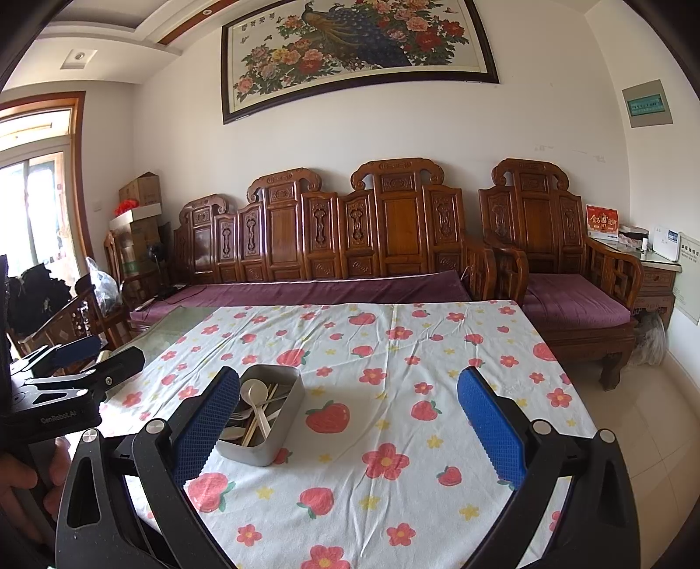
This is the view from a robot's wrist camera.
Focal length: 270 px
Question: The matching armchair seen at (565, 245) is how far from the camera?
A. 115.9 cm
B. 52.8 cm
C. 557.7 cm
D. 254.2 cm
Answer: A.

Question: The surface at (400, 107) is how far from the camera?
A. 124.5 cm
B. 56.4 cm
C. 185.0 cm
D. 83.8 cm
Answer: A.

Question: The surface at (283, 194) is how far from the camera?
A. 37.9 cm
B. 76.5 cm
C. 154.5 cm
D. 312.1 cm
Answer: C.

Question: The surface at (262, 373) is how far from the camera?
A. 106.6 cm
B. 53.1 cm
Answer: B.

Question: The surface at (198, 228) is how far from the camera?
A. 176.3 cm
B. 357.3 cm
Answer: A.

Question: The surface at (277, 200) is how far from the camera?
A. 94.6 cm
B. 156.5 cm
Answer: B.

